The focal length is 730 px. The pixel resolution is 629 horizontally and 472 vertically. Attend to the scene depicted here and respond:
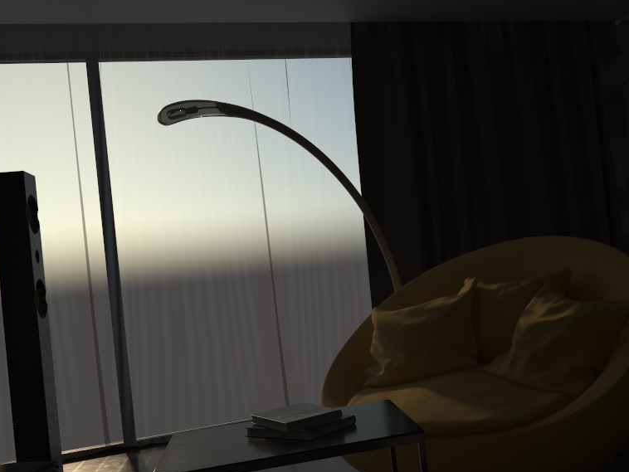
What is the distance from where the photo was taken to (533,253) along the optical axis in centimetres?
339

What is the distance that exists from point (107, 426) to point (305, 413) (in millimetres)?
3195

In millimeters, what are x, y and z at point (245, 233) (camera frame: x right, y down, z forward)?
(-447, -17, 4957)

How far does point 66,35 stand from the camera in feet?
15.8

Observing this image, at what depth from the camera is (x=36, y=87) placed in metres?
4.76

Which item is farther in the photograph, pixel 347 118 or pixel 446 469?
pixel 347 118

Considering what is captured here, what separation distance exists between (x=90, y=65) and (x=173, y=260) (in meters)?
1.32

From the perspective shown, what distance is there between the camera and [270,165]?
499 centimetres

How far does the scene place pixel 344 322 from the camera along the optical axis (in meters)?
5.02

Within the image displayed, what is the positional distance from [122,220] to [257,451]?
3344 mm

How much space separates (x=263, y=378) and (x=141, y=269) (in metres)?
1.04

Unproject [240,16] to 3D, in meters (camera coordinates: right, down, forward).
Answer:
(-0.43, -1.29, 4.41)

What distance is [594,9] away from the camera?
468 centimetres

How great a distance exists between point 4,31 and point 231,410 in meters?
2.72

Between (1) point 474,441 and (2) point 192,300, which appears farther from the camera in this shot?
(2) point 192,300

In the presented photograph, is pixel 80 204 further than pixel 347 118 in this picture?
No

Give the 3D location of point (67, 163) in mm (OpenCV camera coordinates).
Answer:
(-1491, -444, 4773)

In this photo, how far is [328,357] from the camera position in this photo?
196 inches

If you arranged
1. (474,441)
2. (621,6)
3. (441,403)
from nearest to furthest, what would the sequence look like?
(474,441) → (441,403) → (621,6)

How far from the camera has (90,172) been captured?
15.7 ft

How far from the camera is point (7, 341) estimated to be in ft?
5.94

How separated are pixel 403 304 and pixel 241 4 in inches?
76.5

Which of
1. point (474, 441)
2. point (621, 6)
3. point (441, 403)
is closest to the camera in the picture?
point (474, 441)
